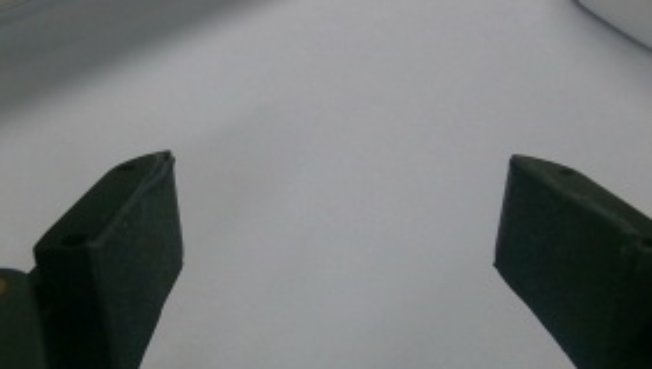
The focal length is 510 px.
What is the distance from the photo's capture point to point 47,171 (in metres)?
0.18

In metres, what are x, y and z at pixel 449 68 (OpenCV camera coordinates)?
(0.066, -0.062, 0.278)

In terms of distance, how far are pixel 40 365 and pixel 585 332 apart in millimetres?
82

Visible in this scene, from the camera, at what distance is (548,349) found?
0.23 meters

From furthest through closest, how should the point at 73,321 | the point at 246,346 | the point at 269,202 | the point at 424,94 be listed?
1. the point at 424,94
2. the point at 269,202
3. the point at 246,346
4. the point at 73,321

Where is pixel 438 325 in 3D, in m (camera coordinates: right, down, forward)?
(0.046, 0.059, 0.211)

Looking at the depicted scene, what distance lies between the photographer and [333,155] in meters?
0.23

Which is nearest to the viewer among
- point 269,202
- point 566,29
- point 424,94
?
point 269,202

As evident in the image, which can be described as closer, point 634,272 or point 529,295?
point 634,272

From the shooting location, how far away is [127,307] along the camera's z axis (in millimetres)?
79

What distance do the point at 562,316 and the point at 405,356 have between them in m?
0.12

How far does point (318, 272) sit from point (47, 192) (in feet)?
0.35

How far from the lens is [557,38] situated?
12.62 inches

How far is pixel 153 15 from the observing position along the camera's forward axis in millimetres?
226

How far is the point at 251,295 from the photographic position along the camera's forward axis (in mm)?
188

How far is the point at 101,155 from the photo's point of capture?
0.626 ft

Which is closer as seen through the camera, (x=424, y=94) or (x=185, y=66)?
(x=185, y=66)

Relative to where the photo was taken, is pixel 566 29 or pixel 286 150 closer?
pixel 286 150

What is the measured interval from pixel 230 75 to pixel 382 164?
0.08m

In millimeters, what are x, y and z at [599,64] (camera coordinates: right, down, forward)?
(170, -75, 323)

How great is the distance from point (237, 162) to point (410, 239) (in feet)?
0.27

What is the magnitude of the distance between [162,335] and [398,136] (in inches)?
5.50

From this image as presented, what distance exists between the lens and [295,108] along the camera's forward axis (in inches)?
9.13
